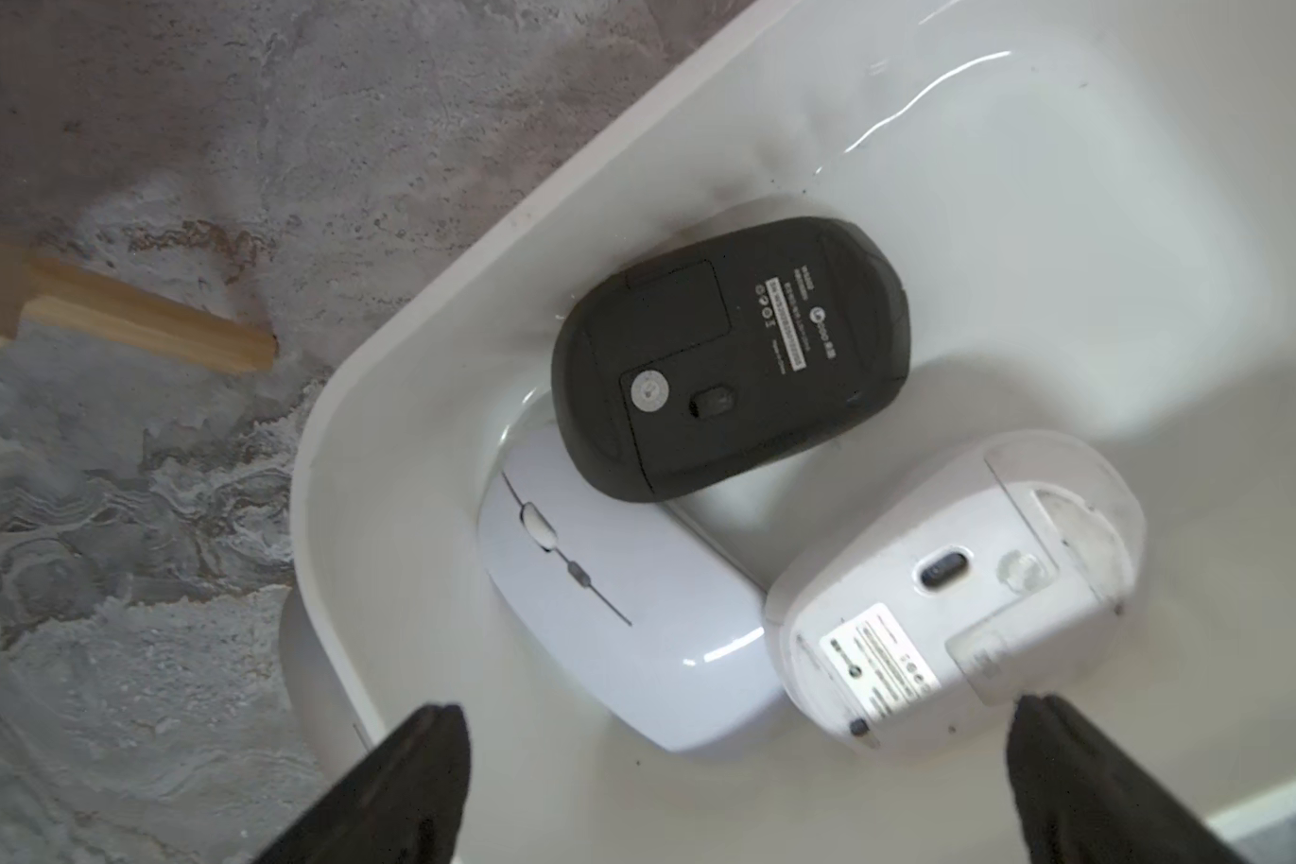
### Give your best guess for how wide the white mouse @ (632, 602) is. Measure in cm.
~5.6 centimetres.

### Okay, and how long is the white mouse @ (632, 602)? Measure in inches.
~4.2 inches.

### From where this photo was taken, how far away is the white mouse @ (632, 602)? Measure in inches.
~7.1 inches.

